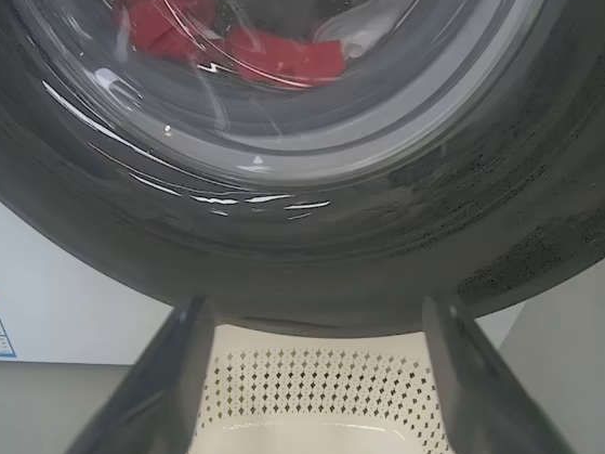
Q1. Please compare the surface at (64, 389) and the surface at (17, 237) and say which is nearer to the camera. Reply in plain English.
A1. For the surface at (64, 389) versus the surface at (17, 237), closer to the camera is the surface at (17, 237).

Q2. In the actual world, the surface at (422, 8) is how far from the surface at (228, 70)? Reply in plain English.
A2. The 3D distance between the surface at (422, 8) and the surface at (228, 70) comes to 6.3 inches.

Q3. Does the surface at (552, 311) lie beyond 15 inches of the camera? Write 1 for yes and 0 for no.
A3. 1

